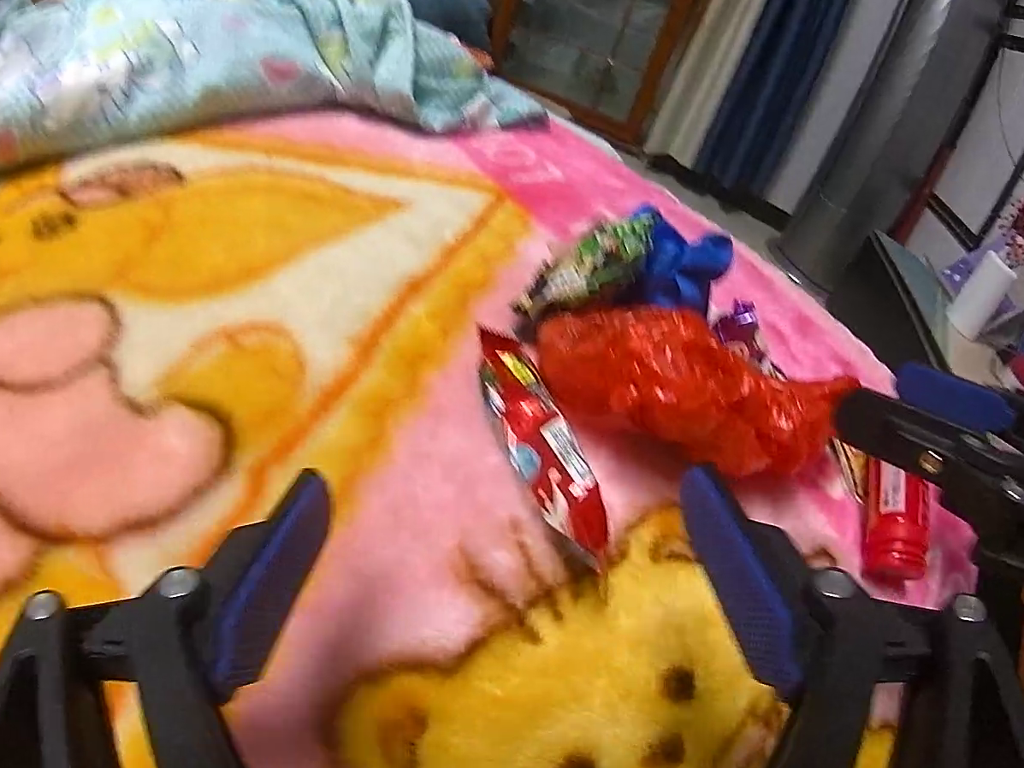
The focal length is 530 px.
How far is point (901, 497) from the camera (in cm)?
18.0
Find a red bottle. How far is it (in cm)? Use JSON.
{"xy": [896, 518], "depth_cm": 17.5}
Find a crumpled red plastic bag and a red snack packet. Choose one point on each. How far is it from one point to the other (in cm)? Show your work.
Crumpled red plastic bag: at (681, 389), depth ~ 16.1 cm
Red snack packet: at (544, 449), depth ~ 17.3 cm
Offset in the image plane ~ 4.8 cm
Depth offset = 17.3 - 16.1 = 1.2 cm
Total distance = sqrt(offset in the image plane**2 + depth offset**2) = sqrt(4.8**2 + 1.2**2) = 4.9 cm
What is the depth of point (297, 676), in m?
0.111
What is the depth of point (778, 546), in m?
0.080
